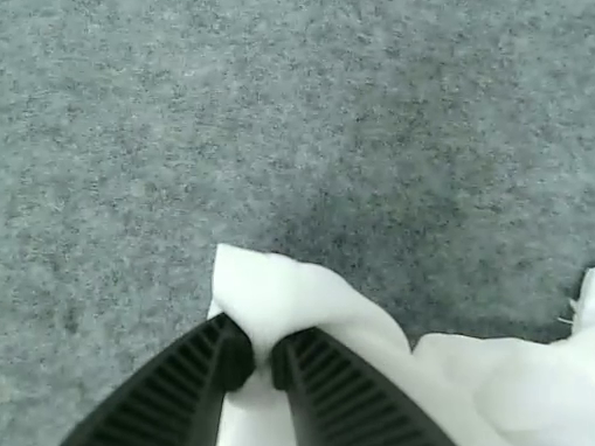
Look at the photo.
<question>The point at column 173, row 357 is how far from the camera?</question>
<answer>That's 0.109 m.</answer>
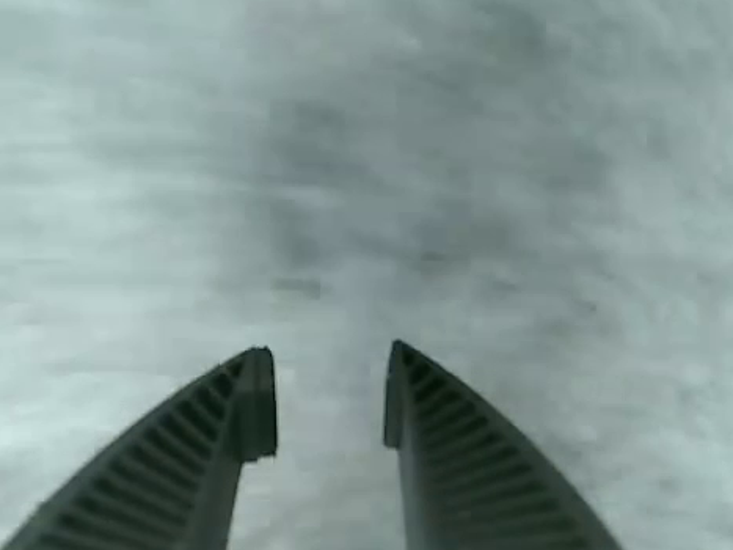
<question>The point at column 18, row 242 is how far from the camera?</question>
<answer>That's 0.140 m.</answer>
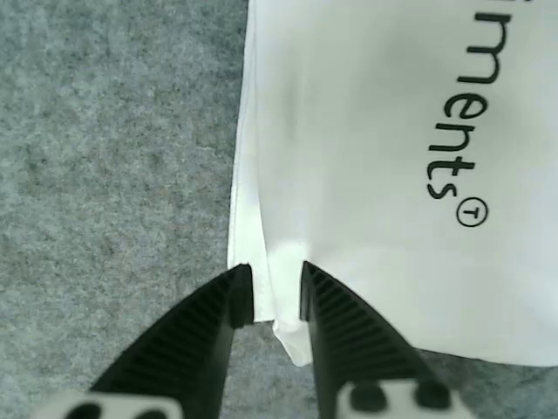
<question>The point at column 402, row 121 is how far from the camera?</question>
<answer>That's 0.132 m.</answer>
